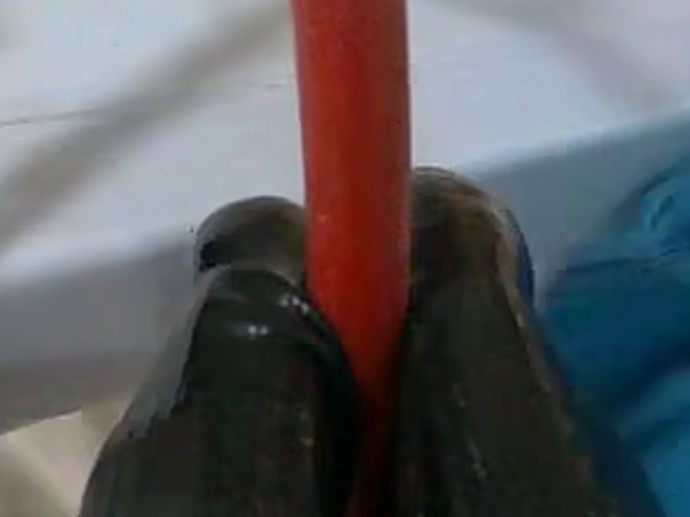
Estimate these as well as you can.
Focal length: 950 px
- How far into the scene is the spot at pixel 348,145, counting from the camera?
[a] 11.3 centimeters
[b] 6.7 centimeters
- b
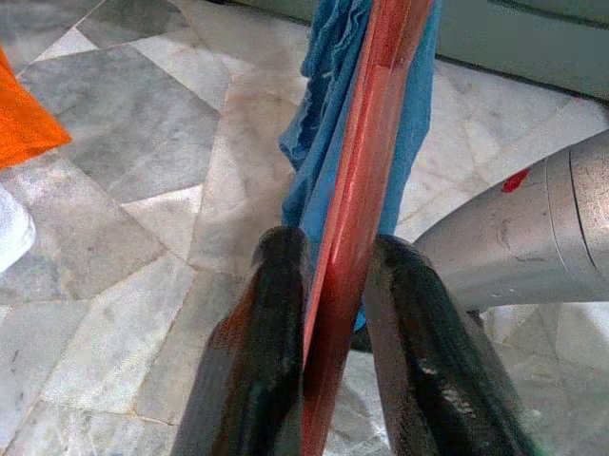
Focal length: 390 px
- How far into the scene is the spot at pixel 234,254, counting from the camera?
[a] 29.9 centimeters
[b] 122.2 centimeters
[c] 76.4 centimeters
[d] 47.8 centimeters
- c
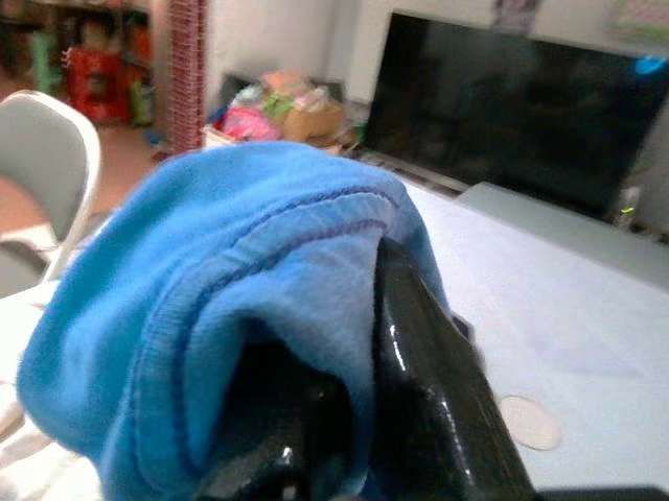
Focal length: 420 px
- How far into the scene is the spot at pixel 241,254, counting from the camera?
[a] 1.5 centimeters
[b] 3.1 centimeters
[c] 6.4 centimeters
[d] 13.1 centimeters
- c
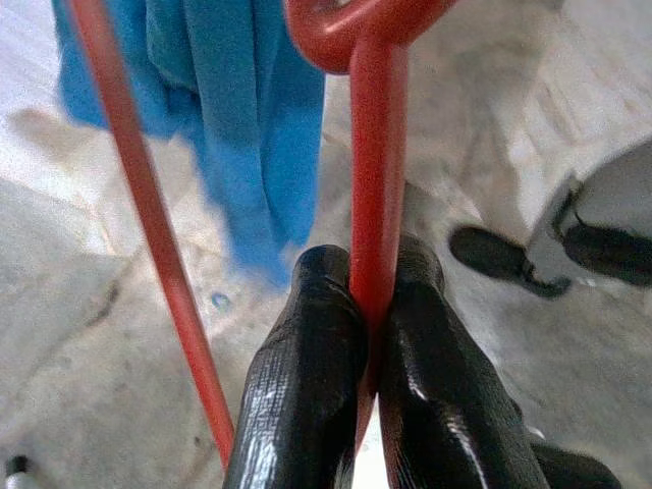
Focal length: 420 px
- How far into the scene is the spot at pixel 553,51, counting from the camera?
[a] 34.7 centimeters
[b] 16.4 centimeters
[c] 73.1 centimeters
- c
